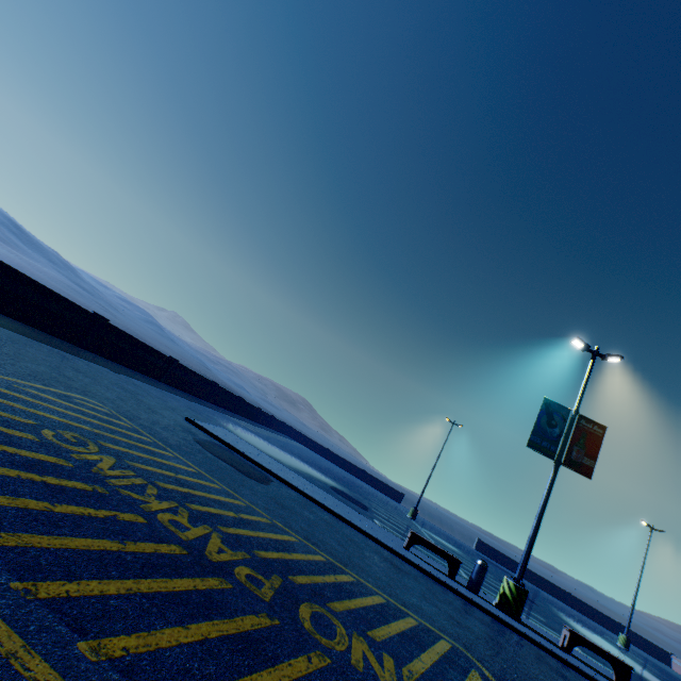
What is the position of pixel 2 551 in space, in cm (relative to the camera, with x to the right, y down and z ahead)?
(-226, 141, 228)

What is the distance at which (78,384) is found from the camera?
7891 mm

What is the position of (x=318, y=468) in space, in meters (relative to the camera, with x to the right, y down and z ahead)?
(-1.61, 9.48, 25.17)

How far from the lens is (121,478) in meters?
4.42

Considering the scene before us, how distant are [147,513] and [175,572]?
1056 mm

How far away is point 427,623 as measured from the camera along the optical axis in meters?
5.83

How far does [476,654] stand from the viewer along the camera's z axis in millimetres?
5691

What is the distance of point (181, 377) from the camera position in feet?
70.1

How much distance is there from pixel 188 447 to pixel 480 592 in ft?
35.9

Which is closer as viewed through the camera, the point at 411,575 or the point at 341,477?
the point at 411,575

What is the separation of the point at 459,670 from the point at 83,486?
17.7 feet

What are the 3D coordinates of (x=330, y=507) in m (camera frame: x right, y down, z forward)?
(-0.32, 5.28, 10.80)

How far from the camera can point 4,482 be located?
2.98m

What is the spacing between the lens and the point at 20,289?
444 inches

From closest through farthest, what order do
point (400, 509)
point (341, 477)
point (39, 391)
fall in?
point (39, 391) < point (341, 477) < point (400, 509)

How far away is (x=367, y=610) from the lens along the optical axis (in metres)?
4.88

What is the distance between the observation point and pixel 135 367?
1747 centimetres

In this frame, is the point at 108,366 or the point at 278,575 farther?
the point at 108,366

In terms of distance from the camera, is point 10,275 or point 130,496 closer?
point 130,496

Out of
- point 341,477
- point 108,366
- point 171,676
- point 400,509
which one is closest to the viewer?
point 171,676

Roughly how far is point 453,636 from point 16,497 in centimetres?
680

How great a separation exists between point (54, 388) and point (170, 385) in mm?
15197

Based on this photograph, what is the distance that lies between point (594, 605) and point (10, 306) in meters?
98.6
